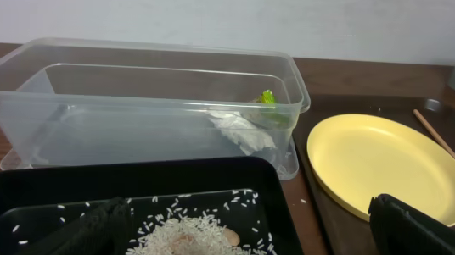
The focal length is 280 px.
Prompt: distance camera the pale yellow plate at pixel x=374, y=158
Response: I'd say 351 mm.

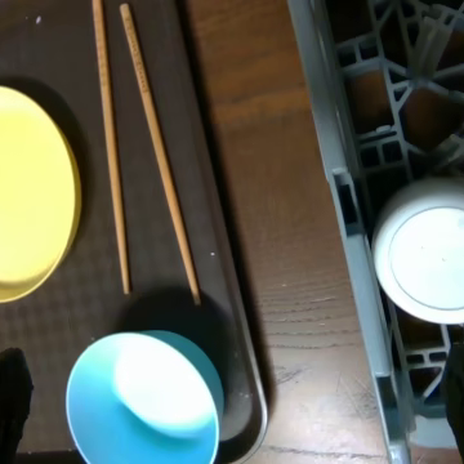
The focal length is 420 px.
Prompt: distance camera the light blue bowl at pixel x=119, y=433
Response: I'd say 332 mm.

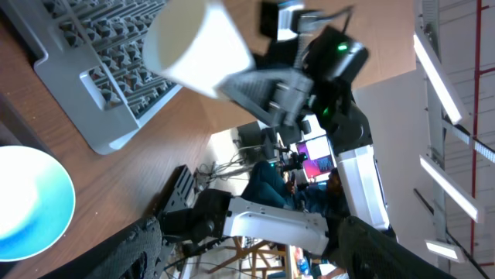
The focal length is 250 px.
Prompt: distance camera the light blue bowl at pixel x=36, y=187
Response: I'd say 315 mm.

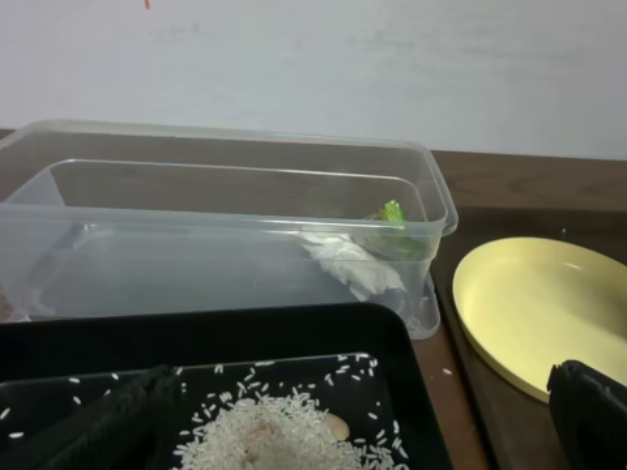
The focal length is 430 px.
Prompt: distance camera the pale yellow plate at pixel x=557, y=306
Response: I'd say 351 mm.

